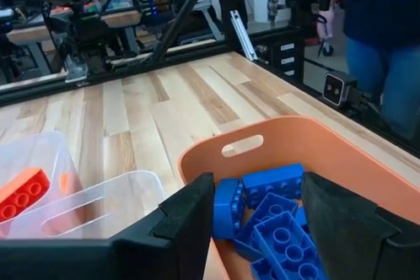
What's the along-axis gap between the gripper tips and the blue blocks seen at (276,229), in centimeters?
8.2 cm.
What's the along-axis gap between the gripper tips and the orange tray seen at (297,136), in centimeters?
17.5 cm.
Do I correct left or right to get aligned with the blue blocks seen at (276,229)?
Right.
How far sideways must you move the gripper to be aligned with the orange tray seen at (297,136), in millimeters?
59 mm to the right.
